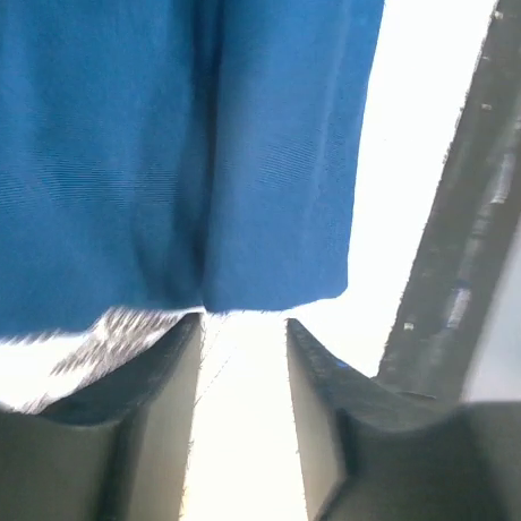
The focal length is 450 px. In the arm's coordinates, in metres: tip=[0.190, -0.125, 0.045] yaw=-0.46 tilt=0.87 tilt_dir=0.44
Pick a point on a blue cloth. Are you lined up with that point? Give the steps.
Blue cloth: pixel (102, 152)
Going straight down, the gripper lands at: (219, 315)
Gap right in the image ~ -0.036 m
Gap up in the image ~ 0.056 m
Image right, in the arm's axes = (cos(yaw), sin(yaw)) = (cos(-0.46), sin(-0.46)) = (0.896, -0.444)
Image up, in the arm's axes = (-sin(yaw), cos(yaw)) = (0.444, 0.896)
Move = gap right * image right + gap up * image up = -0.036 * (0.896, -0.444) + 0.056 * (0.444, 0.896) = (-0.007, 0.066) m
Target = tip + move = (0.190, -0.125) + (-0.007, 0.066) = (0.183, -0.059) m
Length of the move = sqrt((-0.007)**2 + 0.066**2) = 0.066 m
Lined up (within 0.02 m)? 0.066 >= 0.02, so no
